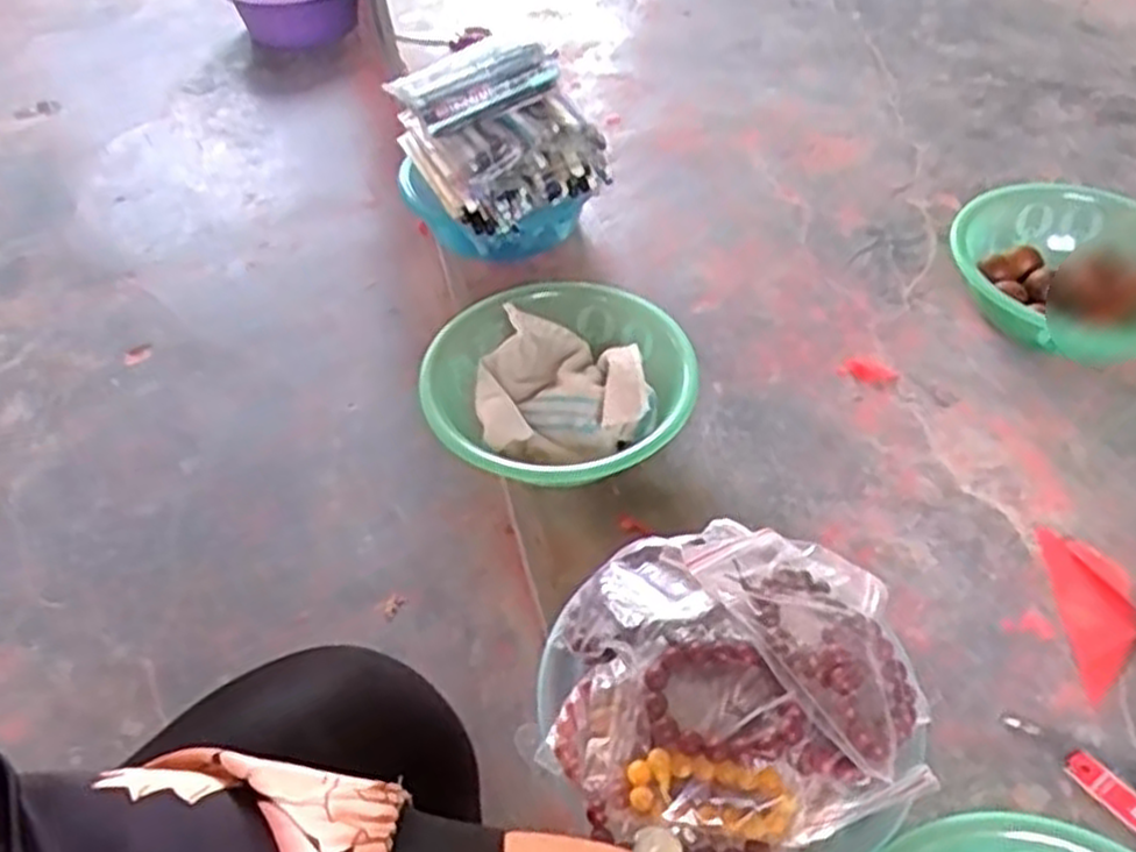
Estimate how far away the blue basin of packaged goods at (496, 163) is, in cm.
90.3
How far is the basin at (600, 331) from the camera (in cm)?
77.7
